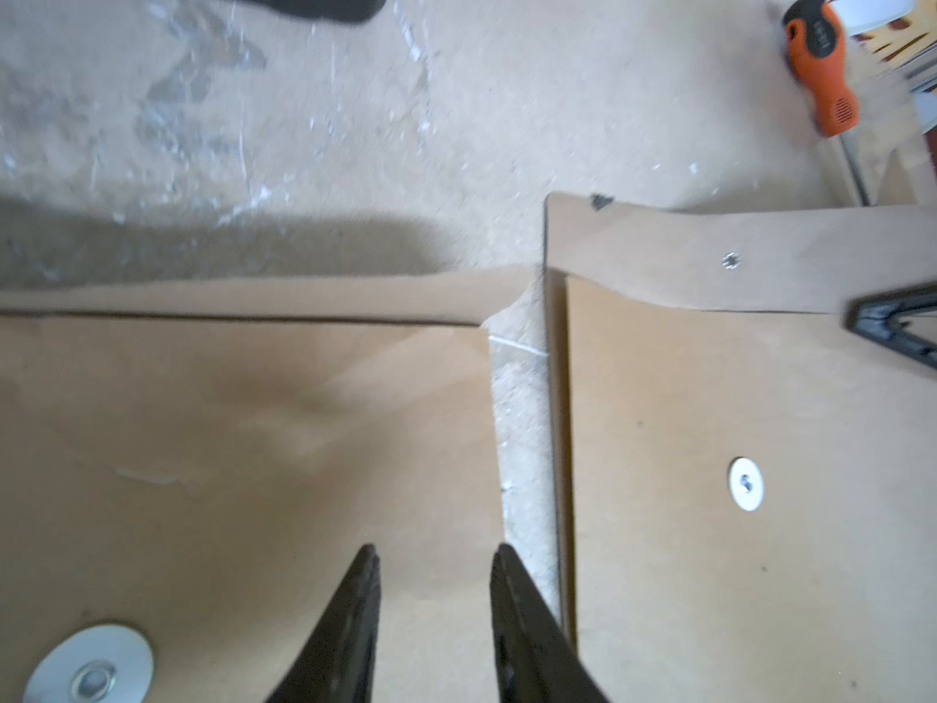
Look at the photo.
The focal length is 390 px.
Tell me whether the white disc located at (x=99, y=667) is above or below the gripper axis in the wrist view, and how far. Measure in centimeters. Reply in plain English.
Answer:
About 2.2 centimeters down.
Find the left/right offset of the white disc located at (x=99, y=667) relative to the tips of the gripper. Measure in centimeters. Reply in plain English.
Answer:
That's 8.4 centimeters to the left.
